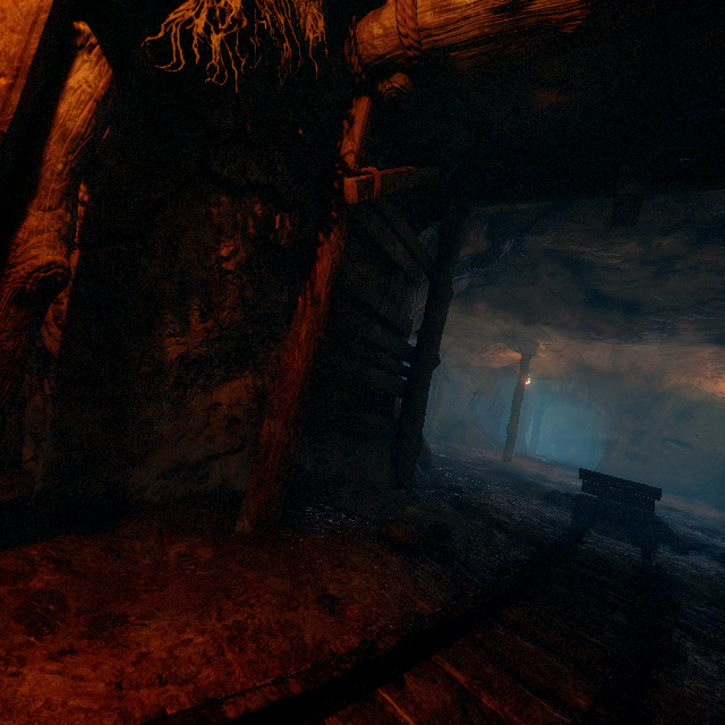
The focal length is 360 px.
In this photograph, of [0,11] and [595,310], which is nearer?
[0,11]

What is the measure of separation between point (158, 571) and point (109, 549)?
362 millimetres

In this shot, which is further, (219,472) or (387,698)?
(219,472)

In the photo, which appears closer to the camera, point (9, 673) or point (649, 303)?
point (9, 673)

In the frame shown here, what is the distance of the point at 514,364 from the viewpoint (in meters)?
19.6

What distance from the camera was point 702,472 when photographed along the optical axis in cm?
1986

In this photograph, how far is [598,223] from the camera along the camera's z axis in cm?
602

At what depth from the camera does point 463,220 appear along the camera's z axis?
207 inches

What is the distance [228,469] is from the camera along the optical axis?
3523 mm

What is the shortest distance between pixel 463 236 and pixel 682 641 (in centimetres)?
595

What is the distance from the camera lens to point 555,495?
23.6ft

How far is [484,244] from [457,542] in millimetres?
5491

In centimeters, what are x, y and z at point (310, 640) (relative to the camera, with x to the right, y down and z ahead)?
(-24, 130, 169)

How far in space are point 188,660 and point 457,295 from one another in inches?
389

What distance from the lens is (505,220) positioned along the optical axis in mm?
6824

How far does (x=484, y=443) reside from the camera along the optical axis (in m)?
22.0

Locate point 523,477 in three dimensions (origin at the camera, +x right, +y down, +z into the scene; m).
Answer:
(4.55, 3.24, 10.23)

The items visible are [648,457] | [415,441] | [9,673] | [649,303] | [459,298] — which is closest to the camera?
[9,673]

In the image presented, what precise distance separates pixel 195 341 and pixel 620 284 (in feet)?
29.7

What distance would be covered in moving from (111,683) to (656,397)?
26499 millimetres

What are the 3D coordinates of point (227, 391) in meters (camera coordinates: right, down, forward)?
(-1.28, 0.27, 3.44)

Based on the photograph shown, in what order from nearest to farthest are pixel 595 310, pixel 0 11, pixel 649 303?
1. pixel 0 11
2. pixel 649 303
3. pixel 595 310

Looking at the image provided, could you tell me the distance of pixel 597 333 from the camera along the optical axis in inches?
414
